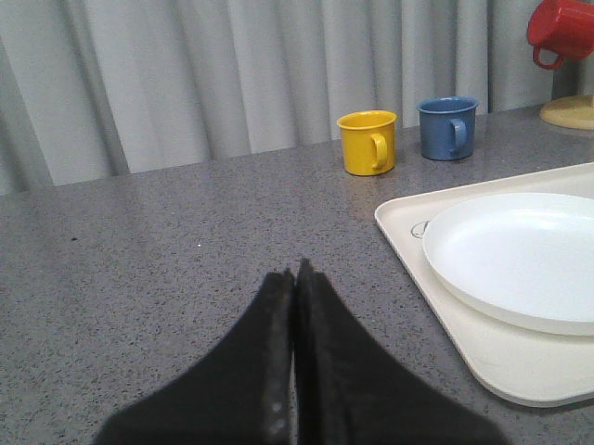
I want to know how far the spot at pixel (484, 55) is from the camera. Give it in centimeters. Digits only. 73.7
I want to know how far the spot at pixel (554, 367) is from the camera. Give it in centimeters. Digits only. 27.8
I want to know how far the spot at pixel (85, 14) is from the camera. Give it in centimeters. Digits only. 64.5
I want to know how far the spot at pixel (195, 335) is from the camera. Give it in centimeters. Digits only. 35.2
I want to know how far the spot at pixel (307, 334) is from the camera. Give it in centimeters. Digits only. 9.4
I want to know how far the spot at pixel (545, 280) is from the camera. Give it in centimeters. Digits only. 35.2
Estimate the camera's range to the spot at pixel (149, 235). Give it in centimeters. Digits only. 52.3
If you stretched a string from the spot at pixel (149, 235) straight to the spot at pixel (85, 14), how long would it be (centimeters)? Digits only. 35.1
